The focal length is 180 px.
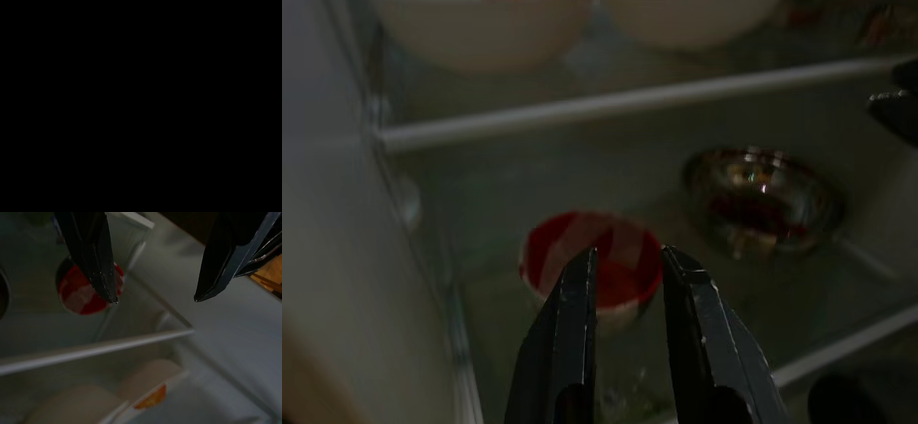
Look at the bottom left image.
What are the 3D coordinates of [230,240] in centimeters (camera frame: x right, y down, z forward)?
(3.4, -2.8, 6.7)

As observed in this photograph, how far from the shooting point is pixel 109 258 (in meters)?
0.086

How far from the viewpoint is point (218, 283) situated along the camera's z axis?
3.24 inches

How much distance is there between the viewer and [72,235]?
66 millimetres

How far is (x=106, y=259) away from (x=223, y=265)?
5.0cm

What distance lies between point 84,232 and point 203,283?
0.062m

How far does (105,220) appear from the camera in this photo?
74mm

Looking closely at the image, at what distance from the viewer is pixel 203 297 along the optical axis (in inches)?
3.84

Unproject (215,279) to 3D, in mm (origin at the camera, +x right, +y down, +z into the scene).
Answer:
(34, -17, 82)

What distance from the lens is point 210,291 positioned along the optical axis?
9.0 cm

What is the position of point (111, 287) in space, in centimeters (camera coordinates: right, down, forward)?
(-1.6, -1.5, 9.7)

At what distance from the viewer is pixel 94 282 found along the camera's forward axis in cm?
8.7

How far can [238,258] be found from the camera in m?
0.070

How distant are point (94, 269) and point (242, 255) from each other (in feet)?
0.196

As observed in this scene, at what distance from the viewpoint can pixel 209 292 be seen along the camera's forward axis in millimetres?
91
